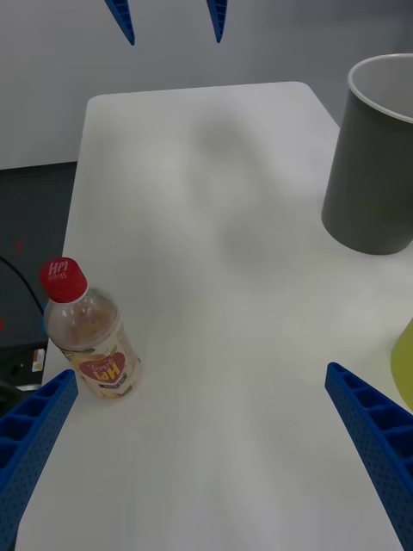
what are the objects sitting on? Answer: They're on a smooth white tabletop.
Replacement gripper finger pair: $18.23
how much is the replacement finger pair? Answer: $18.23
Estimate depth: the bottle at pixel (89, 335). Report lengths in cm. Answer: Along the camera's viewing axis, the bottle at pixel (89, 335) is 29.1 centimetres out.
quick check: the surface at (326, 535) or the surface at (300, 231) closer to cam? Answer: Between the surface at (326, 535) and the surface at (300, 231), the lens is nearest to the surface at (326, 535).
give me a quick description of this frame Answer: A wrist-camera view with blue gripper fingers at the edges shows a clear bottle with a red cap, a gray cup-like container and part of a yellow-green object on a white surface.
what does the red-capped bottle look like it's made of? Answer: Clear plastic
